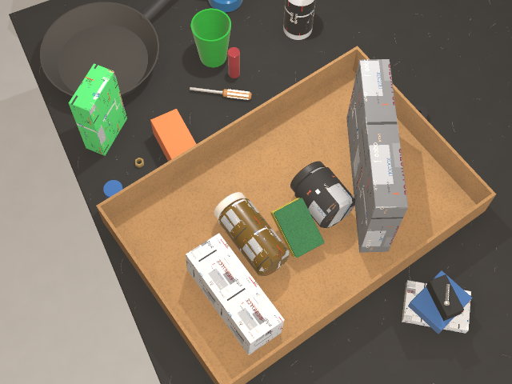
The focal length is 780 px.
The vector from the pan located at column 101, row 44 to the jar located at column 322, row 194 has a length of 59 cm.
The distance from the camera to the pan located at column 101, row 44 comes out to 163 cm.
The point at column 386, row 12 lies at a distance from the box located at column 439, row 298 of about 67 cm.
The box located at column 439, row 298 appears at a camera distance of 133 cm.
